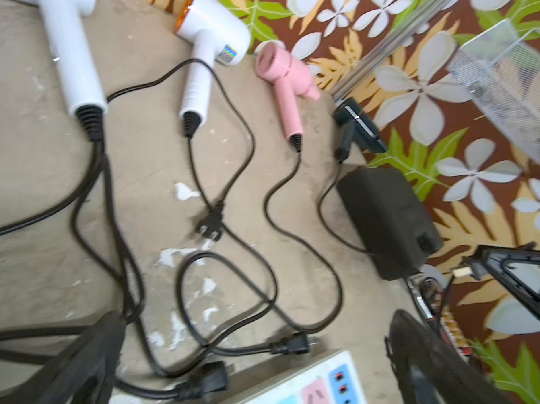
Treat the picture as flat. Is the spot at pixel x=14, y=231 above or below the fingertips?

above

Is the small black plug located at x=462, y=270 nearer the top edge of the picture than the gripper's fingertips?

yes

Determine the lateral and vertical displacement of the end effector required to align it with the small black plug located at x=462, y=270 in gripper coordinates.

19.5 cm to the right, then 10.7 cm down

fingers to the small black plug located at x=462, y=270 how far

25.8 cm

